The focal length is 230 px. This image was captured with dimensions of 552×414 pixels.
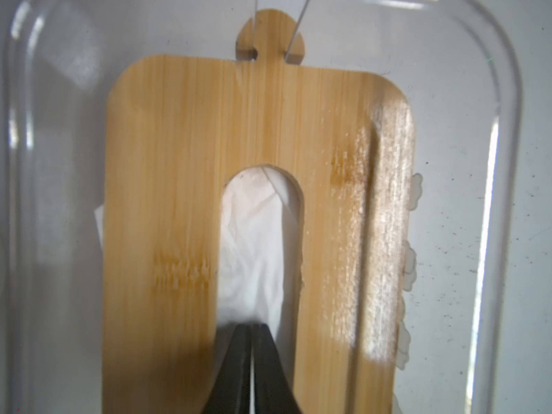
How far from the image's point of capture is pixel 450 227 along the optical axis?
0.189 metres

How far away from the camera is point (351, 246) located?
9.7 cm

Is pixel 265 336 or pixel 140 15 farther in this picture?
pixel 140 15

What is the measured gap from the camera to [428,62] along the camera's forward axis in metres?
0.179

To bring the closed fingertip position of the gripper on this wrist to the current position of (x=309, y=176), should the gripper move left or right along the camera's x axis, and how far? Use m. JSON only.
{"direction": "right", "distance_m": 0.022}

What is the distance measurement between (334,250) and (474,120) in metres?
0.173

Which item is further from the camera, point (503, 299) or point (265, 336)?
point (503, 299)

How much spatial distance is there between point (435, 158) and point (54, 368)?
0.303 m

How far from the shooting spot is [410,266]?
184mm

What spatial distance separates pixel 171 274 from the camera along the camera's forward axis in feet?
0.273

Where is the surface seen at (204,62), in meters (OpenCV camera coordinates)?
(-0.027, -0.050, 0.083)

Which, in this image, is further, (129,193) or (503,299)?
(503,299)

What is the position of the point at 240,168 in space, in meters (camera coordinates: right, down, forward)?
(-0.014, -0.014, 0.088)

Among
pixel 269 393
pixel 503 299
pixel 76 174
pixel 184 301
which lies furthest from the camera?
pixel 503 299

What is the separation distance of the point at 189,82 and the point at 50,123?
0.129 m

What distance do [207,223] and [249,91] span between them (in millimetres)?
50

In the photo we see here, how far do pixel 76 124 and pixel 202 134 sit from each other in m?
0.121

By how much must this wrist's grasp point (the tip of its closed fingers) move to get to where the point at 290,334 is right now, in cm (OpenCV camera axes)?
(1.4, 0.0, 0.1)

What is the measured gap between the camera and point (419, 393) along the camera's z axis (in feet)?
0.628

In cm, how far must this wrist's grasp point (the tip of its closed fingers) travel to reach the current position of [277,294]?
1.8

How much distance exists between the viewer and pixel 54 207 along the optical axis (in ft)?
0.461

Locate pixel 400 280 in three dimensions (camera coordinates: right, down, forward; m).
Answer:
(0.052, 0.029, 0.105)

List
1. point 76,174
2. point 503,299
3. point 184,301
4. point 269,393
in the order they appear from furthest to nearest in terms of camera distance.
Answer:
1. point 503,299
2. point 76,174
3. point 184,301
4. point 269,393

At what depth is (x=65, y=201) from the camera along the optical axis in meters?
0.141

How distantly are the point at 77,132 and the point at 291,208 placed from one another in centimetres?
15.1

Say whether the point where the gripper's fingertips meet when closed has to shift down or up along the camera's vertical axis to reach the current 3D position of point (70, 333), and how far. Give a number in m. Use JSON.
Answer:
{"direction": "down", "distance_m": 0.032}

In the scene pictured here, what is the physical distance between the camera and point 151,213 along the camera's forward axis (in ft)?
0.267
